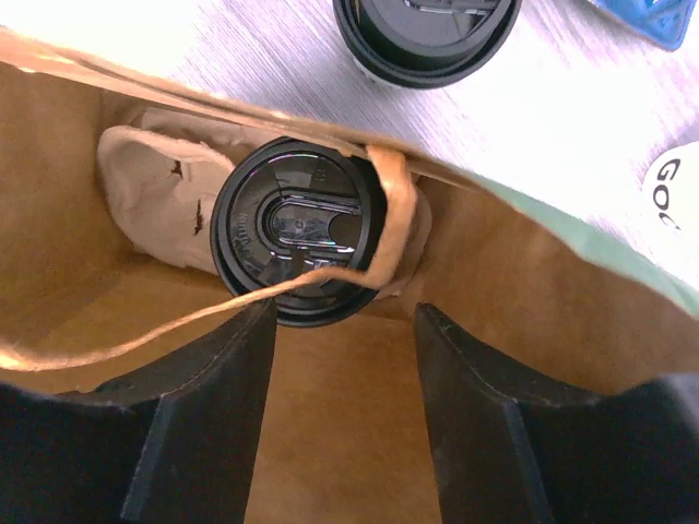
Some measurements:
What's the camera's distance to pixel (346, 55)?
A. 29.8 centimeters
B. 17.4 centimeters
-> A. 29.8 centimeters
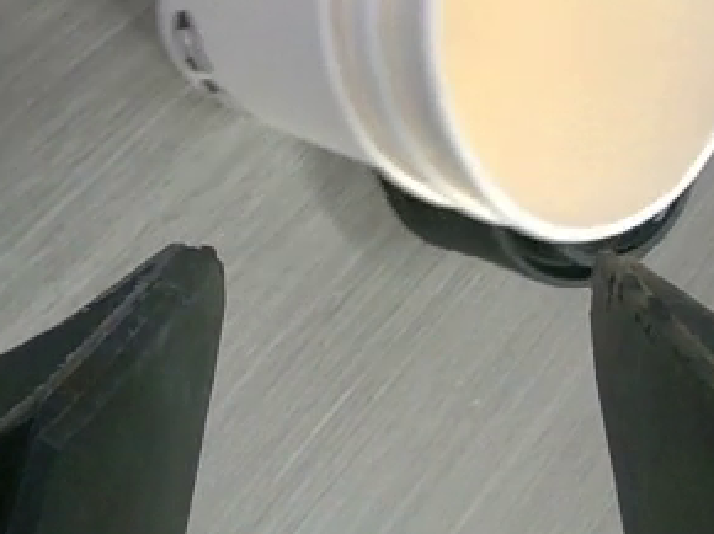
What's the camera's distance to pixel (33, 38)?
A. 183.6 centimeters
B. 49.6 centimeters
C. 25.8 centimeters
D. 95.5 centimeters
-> C. 25.8 centimeters
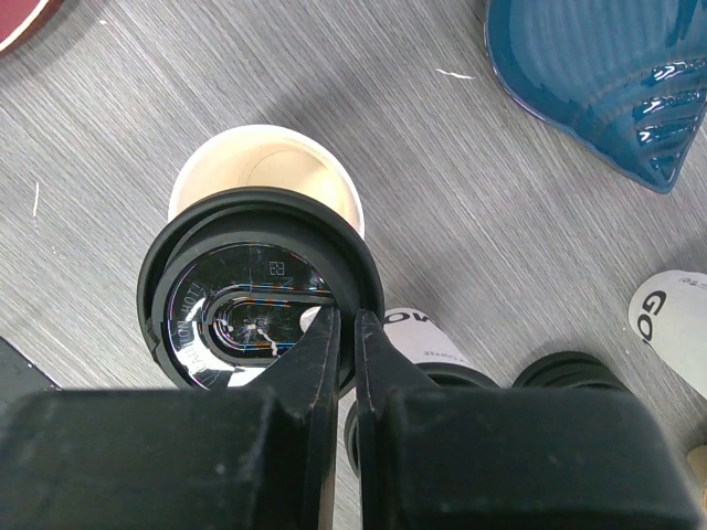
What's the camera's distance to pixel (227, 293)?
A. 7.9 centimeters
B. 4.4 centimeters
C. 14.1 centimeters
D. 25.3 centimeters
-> C. 14.1 centimeters
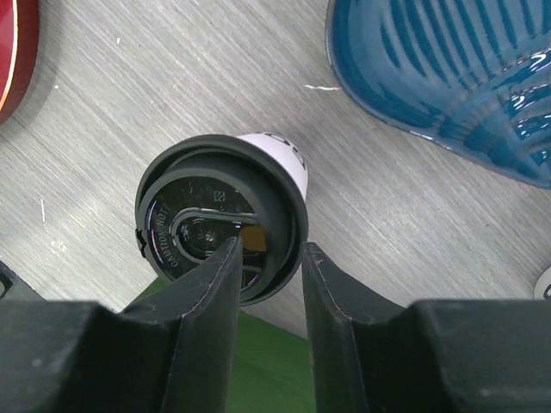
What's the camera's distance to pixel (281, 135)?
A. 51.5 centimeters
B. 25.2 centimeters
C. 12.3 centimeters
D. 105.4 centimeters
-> B. 25.2 centimeters
